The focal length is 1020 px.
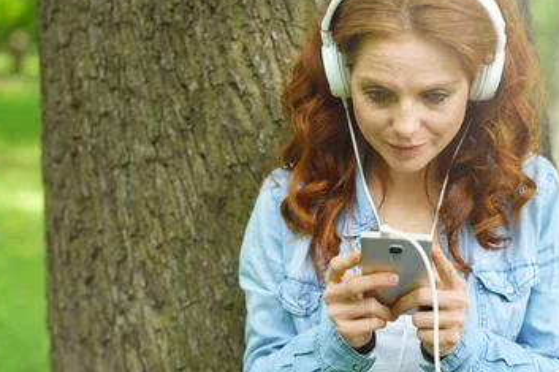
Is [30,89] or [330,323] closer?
[330,323]

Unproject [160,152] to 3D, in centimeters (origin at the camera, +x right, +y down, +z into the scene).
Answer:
(-33, -9, 284)

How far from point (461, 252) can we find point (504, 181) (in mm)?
191

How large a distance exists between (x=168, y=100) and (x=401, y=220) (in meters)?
0.81

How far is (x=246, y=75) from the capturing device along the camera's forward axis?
2.77 m

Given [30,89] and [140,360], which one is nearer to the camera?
[140,360]

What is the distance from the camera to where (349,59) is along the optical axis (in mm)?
2206

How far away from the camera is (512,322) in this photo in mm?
2266

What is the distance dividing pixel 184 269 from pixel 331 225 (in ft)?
2.18

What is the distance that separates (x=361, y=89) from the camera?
2.17 meters

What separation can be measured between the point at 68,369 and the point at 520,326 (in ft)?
4.70

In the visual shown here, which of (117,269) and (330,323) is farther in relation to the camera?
(117,269)

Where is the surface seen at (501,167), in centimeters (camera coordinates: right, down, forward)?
(50, -4, 228)

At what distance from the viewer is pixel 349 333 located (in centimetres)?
205

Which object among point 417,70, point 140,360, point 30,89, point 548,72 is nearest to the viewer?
point 417,70

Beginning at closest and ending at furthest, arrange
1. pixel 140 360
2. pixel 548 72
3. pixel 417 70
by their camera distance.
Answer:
pixel 417 70 → pixel 140 360 → pixel 548 72

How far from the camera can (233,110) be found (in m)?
2.78

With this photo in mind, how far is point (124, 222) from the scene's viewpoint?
9.51 feet

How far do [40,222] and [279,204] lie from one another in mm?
8781

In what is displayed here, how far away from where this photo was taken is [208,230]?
2.81m

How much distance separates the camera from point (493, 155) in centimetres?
231

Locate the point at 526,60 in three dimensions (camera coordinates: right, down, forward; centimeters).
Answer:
(56, -29, 231)

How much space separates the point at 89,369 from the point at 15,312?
459 centimetres
